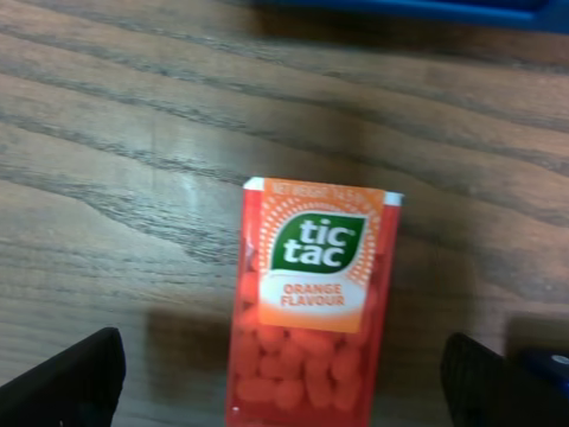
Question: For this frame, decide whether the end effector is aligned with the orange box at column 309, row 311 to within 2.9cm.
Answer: yes

